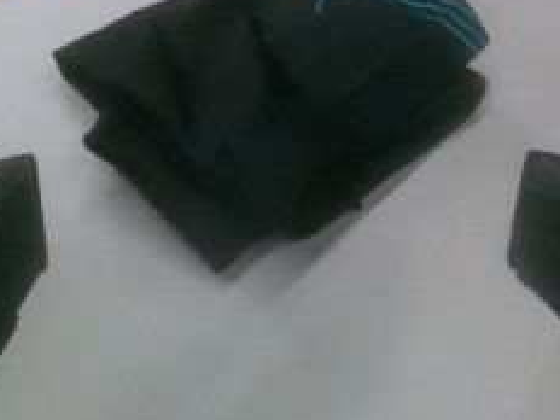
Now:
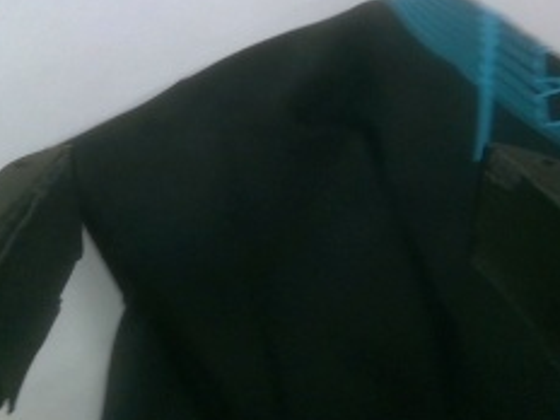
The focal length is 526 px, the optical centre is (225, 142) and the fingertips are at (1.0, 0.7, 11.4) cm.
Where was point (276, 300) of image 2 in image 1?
[186, 80]
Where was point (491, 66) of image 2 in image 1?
out of view
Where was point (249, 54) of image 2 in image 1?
out of view
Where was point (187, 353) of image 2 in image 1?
[134, 107]
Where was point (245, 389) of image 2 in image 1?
[167, 114]
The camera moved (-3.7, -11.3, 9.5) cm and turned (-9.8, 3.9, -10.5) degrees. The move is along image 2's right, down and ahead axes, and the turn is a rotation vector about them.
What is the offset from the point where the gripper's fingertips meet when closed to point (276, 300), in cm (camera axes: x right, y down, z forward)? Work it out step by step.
Match in image 1: (186, 80)
Lens distortion: small
Corrected for the turn = (186, 80) rotated by (9.8, -3.9, 10.5) degrees = (169, -24)
Parallax in y = -24 − 300 = -324 px
Pixels from centre = -24 − 142 = -166 px
Depth = (focal length × move down − pixels from centre × move ahead) ÷ parallax = (526 × (-11.3) − (-166) × 9.5) ÷ (-324) = (-5943.8 − (-1577)) ÷ (-324) = -4366.8 ÷ (-324) = 13.5 cm
Right of the camera = (x − centre x) × depth ÷ focal length = (276 − 225) × 13.5 ÷ 526 = 1.3 cm
Down from the camera = (y − centre y) × depth ÷ focal length = (300 − 142) × 13.5 ÷ 526 = 4.1 cm
From the fingertips = (right, down, depth) − fingertips = (1.3, 4.1, 13.5) − (1.0, 0.7, 11.4) = (0.3, 3.4, 2.1) cm
Between the fingers? no
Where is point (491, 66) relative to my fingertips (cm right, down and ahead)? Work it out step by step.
Match in image 1: out of view, so can't triangulate
Depth by eye ≈ 20.0 cm
Right of the camera = (x − centre x) × depth ÷ focal length = (491 − 225) × 20.0 ÷ 526 = 10.1 cm
Down from the camera = (y − centre y) × depth ÷ focal length = (66 − 142) × 20.0 ÷ 526 = -2.9 cm
From the fingertips = (right, down, depth) − fingertips = (10.1, -2.9, 20.0) − (1.0, 0.7, 11.4) = (9.1, -3.6, 8.6) cm
Between the fingers? no
